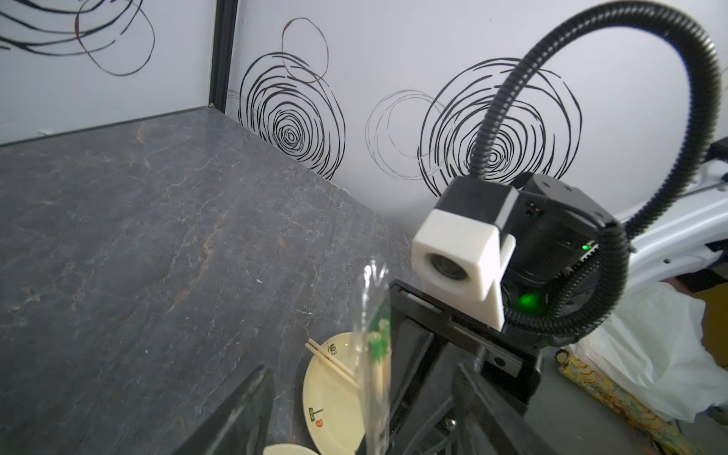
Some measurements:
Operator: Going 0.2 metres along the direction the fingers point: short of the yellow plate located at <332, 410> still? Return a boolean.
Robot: false
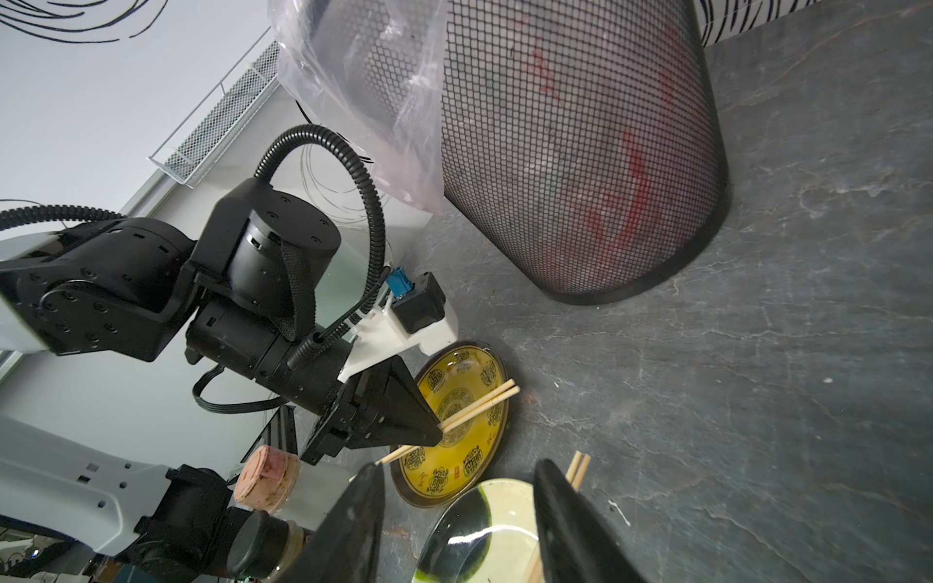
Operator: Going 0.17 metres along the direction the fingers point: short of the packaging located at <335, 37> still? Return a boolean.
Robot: false
